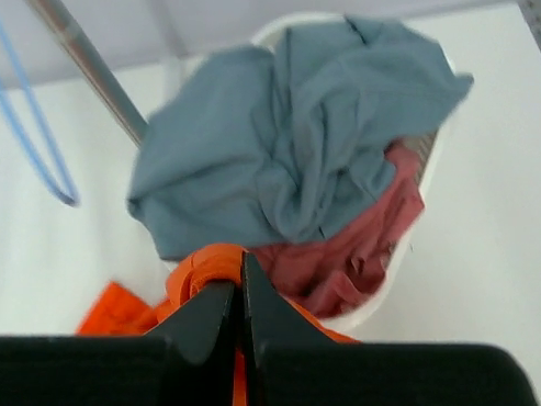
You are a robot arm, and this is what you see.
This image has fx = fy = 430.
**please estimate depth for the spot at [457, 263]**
It's roughly 46.2 cm from the lens.

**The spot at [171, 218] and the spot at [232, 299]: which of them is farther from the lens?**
That's the spot at [171, 218].

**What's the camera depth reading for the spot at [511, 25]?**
Around 59.4 cm.

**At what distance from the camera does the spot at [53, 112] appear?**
The camera is 62.4 cm from the spot at [53, 112].

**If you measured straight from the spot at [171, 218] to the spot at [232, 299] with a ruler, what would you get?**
Just about 29.4 cm.

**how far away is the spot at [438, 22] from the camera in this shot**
Roughly 61.0 cm.

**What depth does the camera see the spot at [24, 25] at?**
Its depth is about 56.5 cm.

